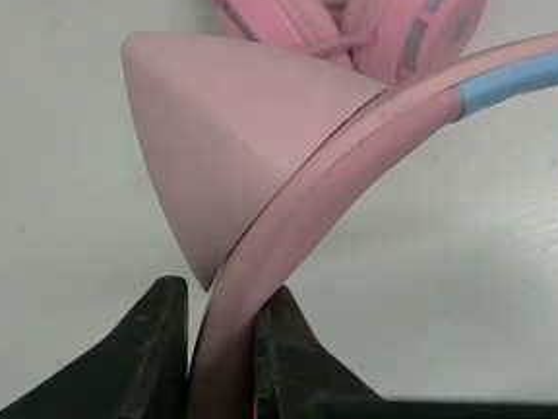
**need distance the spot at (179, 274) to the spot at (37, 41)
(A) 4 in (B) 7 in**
B

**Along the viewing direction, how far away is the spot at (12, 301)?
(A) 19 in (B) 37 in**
A

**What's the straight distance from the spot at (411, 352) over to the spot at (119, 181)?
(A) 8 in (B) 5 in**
A

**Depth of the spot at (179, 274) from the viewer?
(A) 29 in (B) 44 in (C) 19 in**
C

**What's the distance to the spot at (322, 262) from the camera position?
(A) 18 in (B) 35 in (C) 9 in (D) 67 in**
A

